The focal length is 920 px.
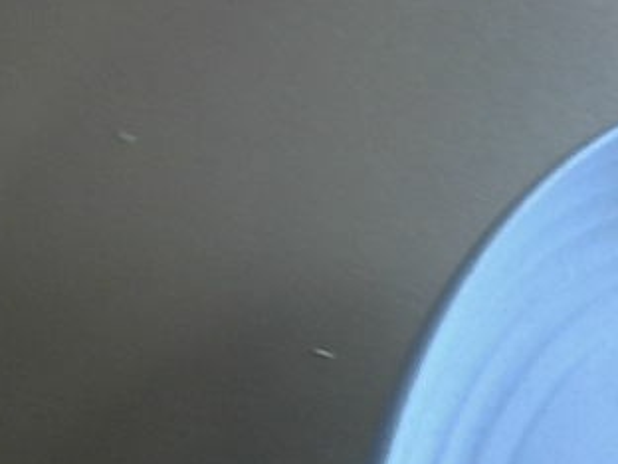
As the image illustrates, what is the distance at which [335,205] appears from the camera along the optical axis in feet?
0.838

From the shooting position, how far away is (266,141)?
24.8 centimetres

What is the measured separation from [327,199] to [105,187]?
0.062 metres

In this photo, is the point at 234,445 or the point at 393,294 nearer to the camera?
the point at 234,445

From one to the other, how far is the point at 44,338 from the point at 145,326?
2.5cm

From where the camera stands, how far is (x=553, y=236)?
18.2cm

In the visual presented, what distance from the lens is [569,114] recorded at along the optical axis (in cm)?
29.1

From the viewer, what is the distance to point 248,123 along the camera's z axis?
246 millimetres

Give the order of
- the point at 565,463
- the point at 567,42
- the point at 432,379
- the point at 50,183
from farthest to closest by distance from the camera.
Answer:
the point at 567,42
the point at 50,183
the point at 565,463
the point at 432,379

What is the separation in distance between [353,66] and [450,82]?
0.106 ft

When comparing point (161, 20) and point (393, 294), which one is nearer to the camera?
point (161, 20)

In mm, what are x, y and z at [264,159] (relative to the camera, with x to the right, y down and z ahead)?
(-12, -20, 248)

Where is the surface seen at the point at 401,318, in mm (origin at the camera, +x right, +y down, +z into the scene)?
(26, 24, 261)

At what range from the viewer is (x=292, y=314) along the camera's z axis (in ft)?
0.813

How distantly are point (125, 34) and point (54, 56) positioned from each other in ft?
0.064

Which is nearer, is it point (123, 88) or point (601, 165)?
point (601, 165)

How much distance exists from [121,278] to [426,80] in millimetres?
107

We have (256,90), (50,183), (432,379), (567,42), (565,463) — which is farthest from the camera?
(567,42)

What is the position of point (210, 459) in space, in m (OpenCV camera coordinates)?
(-0.025, 0.057, 0.236)

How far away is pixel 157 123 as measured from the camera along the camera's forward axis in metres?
0.236

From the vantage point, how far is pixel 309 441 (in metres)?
0.248

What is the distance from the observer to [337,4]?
0.260 m
